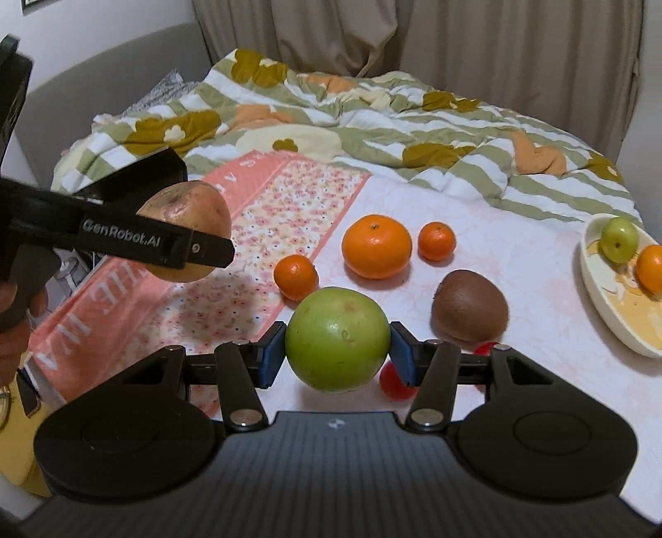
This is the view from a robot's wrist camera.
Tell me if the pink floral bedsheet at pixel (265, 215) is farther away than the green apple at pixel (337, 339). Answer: yes
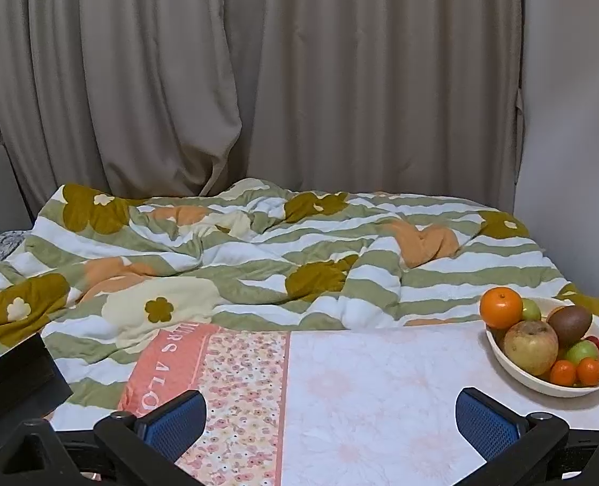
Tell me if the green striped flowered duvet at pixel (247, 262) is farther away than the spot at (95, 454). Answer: yes
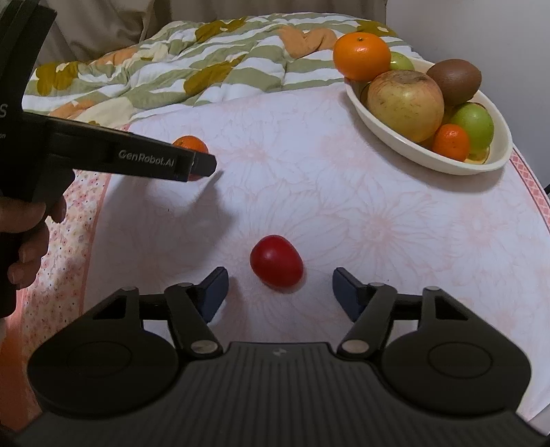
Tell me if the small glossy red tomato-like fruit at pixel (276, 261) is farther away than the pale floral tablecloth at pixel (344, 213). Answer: no
